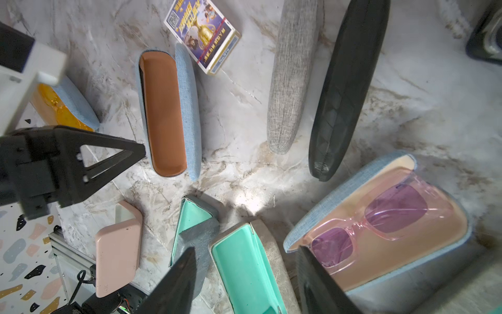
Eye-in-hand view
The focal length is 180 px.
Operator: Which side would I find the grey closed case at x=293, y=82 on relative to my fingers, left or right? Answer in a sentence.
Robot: Measured against the claw, the grey closed case at x=293, y=82 lies right.
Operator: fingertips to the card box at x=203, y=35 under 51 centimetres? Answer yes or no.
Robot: Yes
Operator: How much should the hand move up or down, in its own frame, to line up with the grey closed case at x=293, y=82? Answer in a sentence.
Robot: In the tool frame, the up-or-down offset from the tool line to the grey closed case at x=293, y=82 is 7 centimetres up.
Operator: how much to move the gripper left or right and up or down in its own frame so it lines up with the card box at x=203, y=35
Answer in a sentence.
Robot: In the gripper frame, pointing the fingers straight at the card box at x=203, y=35 calls for a shift of 6 centimetres left and 12 centimetres up.
